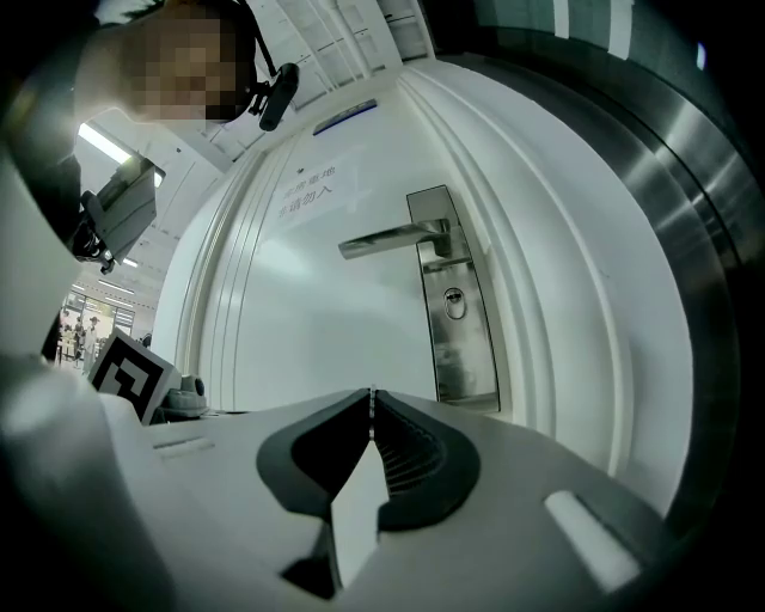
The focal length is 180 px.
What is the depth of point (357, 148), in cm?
39.3
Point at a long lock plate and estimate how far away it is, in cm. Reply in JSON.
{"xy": [453, 305], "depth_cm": 19.8}
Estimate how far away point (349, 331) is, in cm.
25.3
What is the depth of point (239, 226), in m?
0.547
